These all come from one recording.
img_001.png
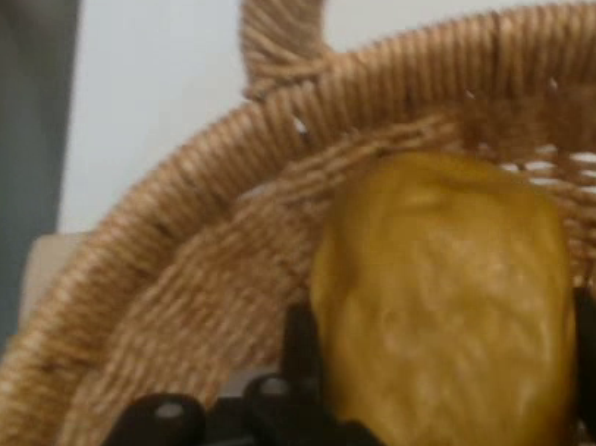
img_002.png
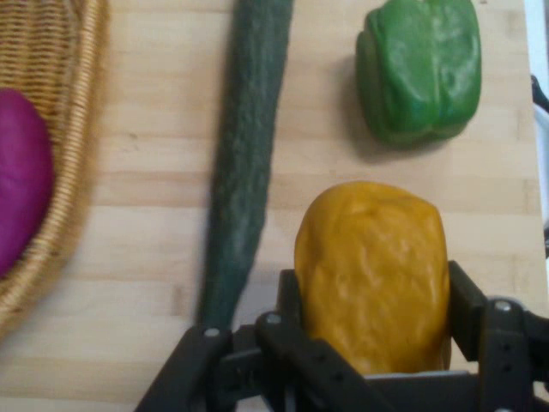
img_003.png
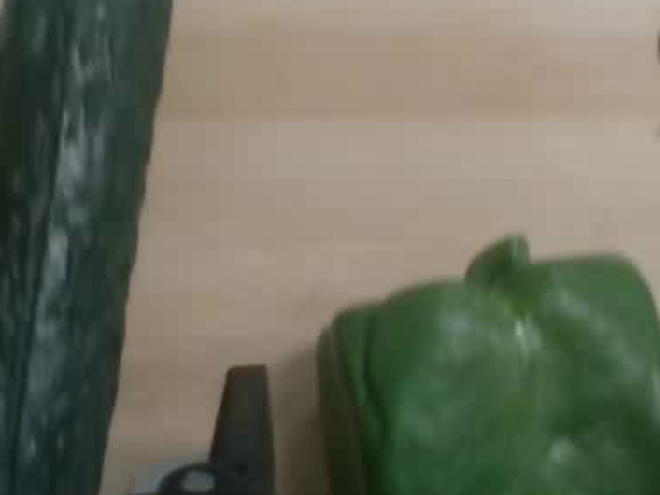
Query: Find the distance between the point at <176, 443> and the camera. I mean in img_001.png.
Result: The estimated depth of the point at <176, 443> from the camera is 12.6 cm.
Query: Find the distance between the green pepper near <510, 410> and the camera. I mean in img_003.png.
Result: From where the picture was taken, the green pepper near <510, 410> is about 20.6 cm away.
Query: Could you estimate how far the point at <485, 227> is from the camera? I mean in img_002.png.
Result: The camera is separated from the point at <485, 227> by 33.6 cm.
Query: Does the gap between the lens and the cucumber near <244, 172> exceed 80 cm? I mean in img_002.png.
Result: Nope
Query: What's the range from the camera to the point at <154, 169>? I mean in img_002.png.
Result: The camera sees the point at <154, 169> at a depth of 35.7 cm.
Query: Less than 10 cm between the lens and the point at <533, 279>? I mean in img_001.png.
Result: Nope
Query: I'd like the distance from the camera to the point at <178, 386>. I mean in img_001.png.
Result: The distance between the lens and the point at <178, 386> is 23.2 cm.
